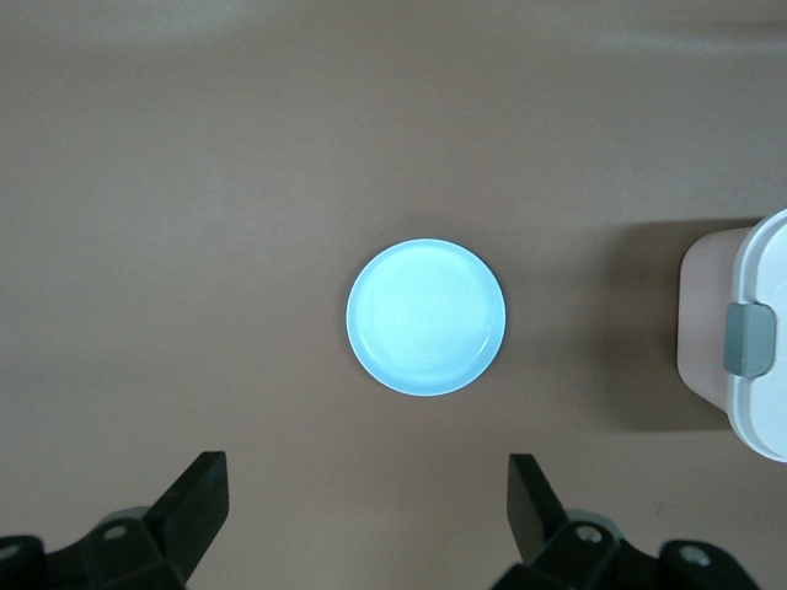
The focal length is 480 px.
Operator: 9 centimetres wide hole, the light blue plate @ (424, 317) pass or not
Robot: No
Operator: Which is the far one, the light blue plate @ (424, 317) or the white box @ (764, 278)? Answer in a sentence.
Robot: Comparing how far the light blue plate @ (424, 317) and the white box @ (764, 278) are from the camera, the farther is the light blue plate.
